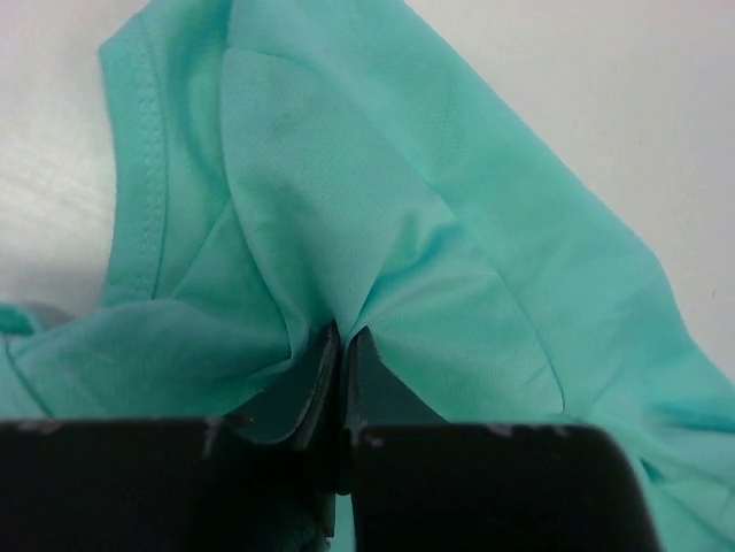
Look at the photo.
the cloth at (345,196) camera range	15.0 centimeters
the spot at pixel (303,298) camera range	14.9 centimeters
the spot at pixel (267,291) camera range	14.8 centimeters
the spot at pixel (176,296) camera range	13.9 centimeters
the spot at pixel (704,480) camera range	23.1 centimeters
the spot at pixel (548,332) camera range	19.1 centimeters
